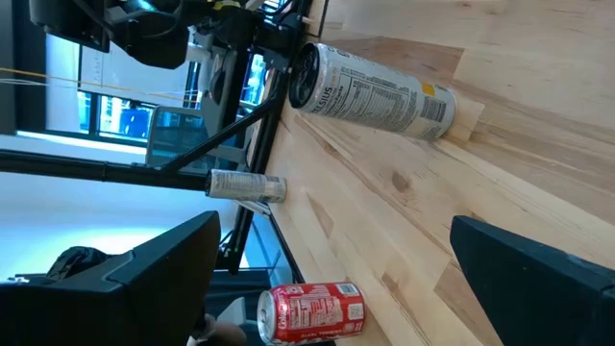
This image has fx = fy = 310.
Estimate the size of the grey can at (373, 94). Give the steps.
True span: about 16.2 cm
Opposite edges: (292, 71), (453, 117)
Span in pixels = sqrt((453 - 292)^2 + (117 - 71)^2) = 167 px
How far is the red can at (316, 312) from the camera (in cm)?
37.4
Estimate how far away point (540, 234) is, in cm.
22.6
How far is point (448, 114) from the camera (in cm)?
30.1
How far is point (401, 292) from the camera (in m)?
0.341
